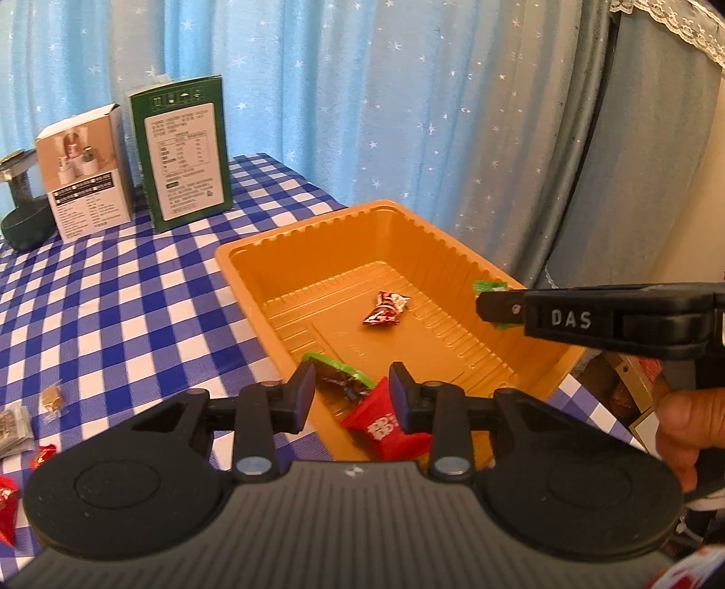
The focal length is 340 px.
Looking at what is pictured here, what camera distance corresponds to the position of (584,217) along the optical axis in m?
0.898

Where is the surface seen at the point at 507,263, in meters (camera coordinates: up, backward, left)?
(0.084, -1.158, -0.571)

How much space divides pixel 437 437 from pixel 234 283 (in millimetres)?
223

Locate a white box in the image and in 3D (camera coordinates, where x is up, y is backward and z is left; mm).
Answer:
(84,172), at (169, -364, 400)

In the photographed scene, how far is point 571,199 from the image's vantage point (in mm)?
968

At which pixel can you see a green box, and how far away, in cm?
(181, 154), 38.1 cm

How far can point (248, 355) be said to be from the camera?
283 millimetres

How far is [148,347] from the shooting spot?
275 mm

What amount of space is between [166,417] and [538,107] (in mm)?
1127

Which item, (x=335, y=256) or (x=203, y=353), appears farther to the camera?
(x=335, y=256)

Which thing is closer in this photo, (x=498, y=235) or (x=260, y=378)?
(x=260, y=378)

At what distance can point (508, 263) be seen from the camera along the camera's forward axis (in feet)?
3.794

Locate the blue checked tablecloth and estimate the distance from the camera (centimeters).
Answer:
(113, 295), 31.9 centimeters

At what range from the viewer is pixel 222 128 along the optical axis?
0.397m

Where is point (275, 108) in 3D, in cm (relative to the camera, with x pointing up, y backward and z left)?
(39.5, -66.3, 17.3)

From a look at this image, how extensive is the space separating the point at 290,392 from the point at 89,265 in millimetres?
427

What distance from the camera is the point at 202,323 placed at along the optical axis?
307mm

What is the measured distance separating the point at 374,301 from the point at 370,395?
134 mm

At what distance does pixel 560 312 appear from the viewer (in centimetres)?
11.0

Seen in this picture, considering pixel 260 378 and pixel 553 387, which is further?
pixel 260 378
